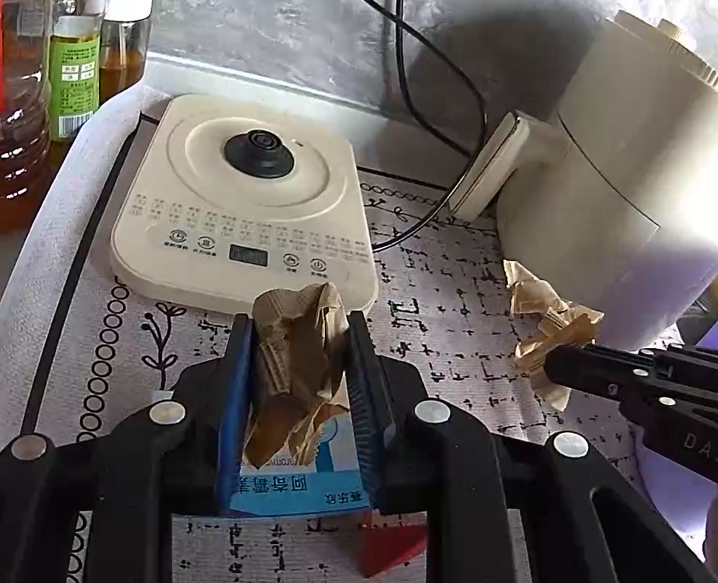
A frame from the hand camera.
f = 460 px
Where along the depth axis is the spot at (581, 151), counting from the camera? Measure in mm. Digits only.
329
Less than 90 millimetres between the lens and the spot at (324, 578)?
No.
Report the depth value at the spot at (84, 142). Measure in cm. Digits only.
26.2
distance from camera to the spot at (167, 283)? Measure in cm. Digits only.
23.8
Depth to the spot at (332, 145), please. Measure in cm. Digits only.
39.4
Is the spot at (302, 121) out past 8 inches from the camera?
Yes.
